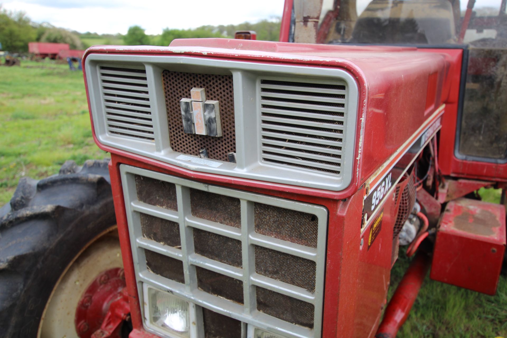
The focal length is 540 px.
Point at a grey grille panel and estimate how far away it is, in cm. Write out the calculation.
Pixel: (240, 98)
Opposite edges: (89, 92), (357, 136)
Span in the image = sqrt((357 - 89)**2 + (136 - 92)**2) = 272 px
True span ~ 55.4 cm
Depth = focal length * true span / span in the image = 540 * 55.4 / 272 = 110.0 cm
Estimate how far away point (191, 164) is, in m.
1.19
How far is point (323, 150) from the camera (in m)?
1.06
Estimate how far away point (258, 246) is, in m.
1.24
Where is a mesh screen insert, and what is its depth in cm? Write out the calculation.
Pixel: (213, 93)
Opposite edges: (183, 72), (220, 159)
Span in the image = sqrt((220 - 183)**2 + (159 - 72)**2) = 95 px
True span ~ 20.5 cm
Depth = focal length * true span / span in the image = 540 * 20.5 / 95 = 116.5 cm
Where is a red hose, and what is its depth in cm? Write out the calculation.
Pixel: (419, 235)
Opposite edges: (411, 256), (425, 215)
Span in the image = sqrt((425 - 411)**2 + (256 - 215)**2) = 43 px
True span ~ 14.5 cm
Depth = focal length * true span / span in the image = 540 * 14.5 / 43 = 182.1 cm
